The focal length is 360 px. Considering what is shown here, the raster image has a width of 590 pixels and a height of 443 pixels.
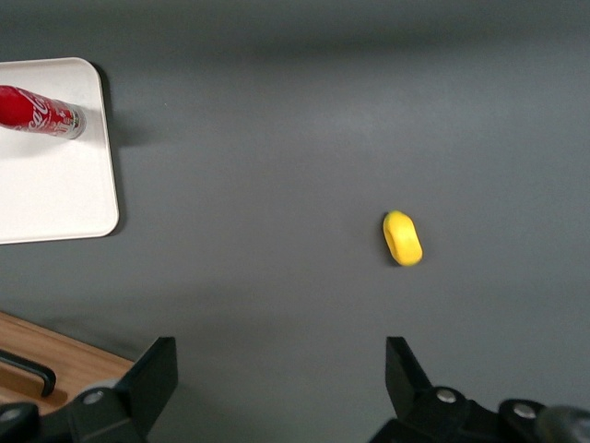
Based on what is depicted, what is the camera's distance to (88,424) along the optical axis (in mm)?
83

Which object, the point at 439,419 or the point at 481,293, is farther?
the point at 481,293

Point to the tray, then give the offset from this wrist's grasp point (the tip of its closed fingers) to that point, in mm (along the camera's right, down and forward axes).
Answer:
(55,193), offset (-364, -97, 386)

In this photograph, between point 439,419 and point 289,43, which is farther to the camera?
point 289,43

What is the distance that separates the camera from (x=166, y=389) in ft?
0.427

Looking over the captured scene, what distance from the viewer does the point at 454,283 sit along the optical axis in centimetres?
57.6

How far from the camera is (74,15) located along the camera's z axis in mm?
511

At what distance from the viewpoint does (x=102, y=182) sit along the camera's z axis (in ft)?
1.773

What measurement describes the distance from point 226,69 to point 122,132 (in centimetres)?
18.3

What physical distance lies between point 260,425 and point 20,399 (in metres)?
0.346

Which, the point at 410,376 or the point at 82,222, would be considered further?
the point at 82,222

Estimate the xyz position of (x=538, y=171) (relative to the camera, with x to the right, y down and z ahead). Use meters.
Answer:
(0.379, -0.081, 0.557)

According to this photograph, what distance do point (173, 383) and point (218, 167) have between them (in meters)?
0.440

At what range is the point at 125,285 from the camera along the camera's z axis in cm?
56.1

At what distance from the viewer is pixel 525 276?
1.896ft

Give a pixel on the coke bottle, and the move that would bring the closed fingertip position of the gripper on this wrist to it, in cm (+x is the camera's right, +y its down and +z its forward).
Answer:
(40, 112), offset (-31.1, -18.9, 28.0)

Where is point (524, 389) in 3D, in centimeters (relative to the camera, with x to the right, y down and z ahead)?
(38.6, 28.8, 60.3)

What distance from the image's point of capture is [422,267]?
57.1cm

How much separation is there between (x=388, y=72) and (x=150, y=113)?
14.29 inches
